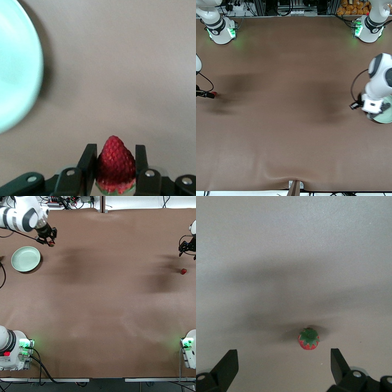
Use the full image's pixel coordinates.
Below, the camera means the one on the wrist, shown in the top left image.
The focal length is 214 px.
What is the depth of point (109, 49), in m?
0.274
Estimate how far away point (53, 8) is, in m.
0.262
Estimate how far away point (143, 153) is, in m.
0.146
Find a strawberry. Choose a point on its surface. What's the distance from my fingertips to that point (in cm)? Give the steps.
Where the fingertips would meet: pixel (115, 165), depth: about 16.4 cm
Strawberry: pixel (114, 165), depth: about 13.8 cm
Forward = object depth - fingertip depth = 13.8 - 16.4 = -2.6 cm
Right of the fingertips: about 0.1 cm
Down from the fingertips: about -0.9 cm
Distance = sqrt(forward^2 + right^2 + down^2) = sqrt((-2.6)^2 + 0.1^2 + (-0.9)^2) = 2.8 cm
